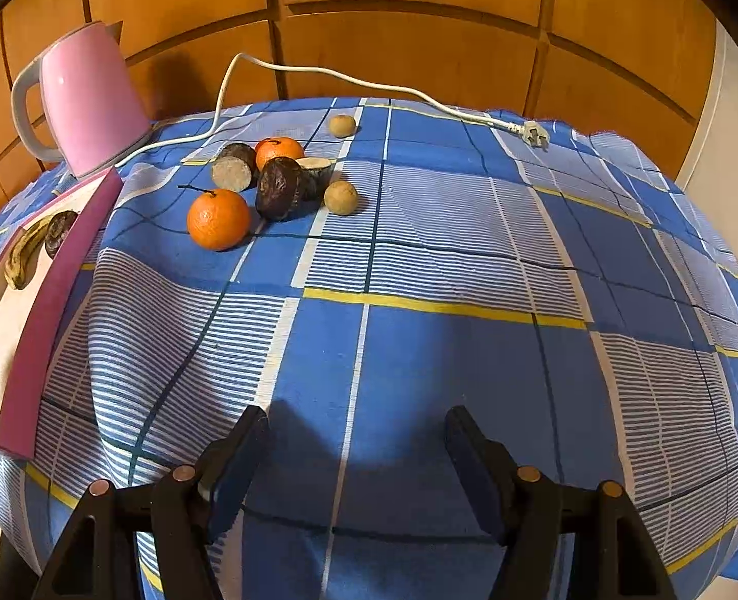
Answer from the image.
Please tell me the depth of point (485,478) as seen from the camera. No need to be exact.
3 in
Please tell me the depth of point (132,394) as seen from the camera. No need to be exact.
4 in
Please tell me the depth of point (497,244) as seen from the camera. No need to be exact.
7 in
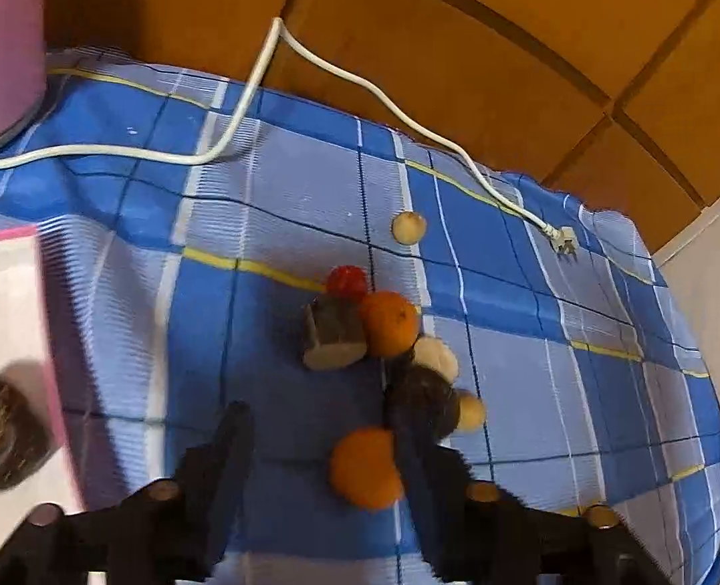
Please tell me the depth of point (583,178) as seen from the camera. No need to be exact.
20 in
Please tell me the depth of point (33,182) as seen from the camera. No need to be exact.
7 in
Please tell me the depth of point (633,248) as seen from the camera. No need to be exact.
22 in
